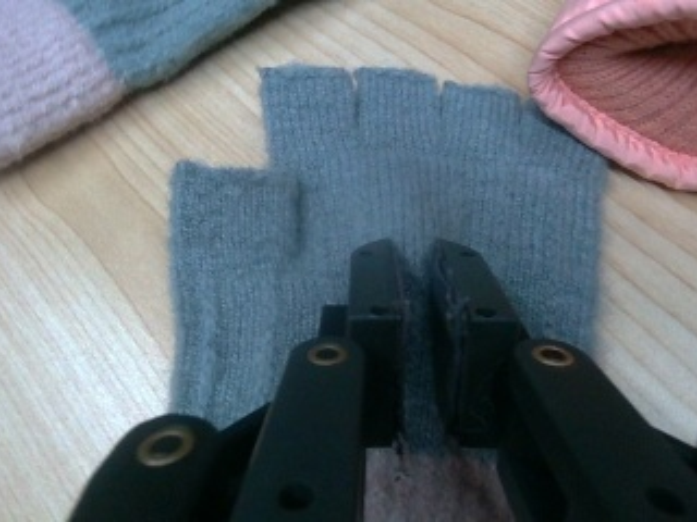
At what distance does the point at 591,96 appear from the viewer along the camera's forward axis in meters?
0.12

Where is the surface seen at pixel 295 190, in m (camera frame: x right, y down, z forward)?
(-0.012, -0.016, 0.107)

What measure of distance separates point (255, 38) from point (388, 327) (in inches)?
5.00

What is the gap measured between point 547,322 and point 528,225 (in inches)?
0.83

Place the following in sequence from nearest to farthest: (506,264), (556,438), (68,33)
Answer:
(556,438) → (506,264) → (68,33)

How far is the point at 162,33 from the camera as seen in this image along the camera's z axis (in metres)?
0.14

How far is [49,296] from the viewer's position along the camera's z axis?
126 millimetres

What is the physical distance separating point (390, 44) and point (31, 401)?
142 mm

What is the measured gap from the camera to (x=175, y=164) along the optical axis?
5.41 inches

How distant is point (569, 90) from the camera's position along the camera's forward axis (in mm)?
115

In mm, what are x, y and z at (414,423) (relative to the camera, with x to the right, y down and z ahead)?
(12, 29, 86)

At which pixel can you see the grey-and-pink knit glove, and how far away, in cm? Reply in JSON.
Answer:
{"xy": [384, 196], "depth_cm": 10.2}

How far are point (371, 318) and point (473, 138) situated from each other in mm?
61

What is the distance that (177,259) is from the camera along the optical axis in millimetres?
106

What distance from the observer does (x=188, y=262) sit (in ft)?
0.34

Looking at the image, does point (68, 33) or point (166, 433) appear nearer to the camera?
point (166, 433)

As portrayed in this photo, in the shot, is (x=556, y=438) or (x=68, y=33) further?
(x=68, y=33)

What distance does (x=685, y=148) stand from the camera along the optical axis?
0.12 meters
